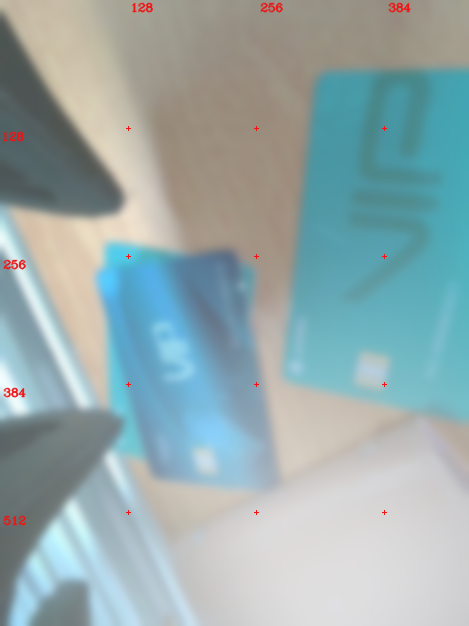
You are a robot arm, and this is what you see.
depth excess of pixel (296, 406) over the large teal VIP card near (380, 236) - 23 mm
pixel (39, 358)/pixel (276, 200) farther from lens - pixel (39, 358)
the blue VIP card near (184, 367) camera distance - 131 mm
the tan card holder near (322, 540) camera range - 111 mm
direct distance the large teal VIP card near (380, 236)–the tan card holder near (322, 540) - 88 mm
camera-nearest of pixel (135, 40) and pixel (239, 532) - pixel (135, 40)
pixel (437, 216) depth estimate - 93 mm
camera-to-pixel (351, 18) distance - 87 mm
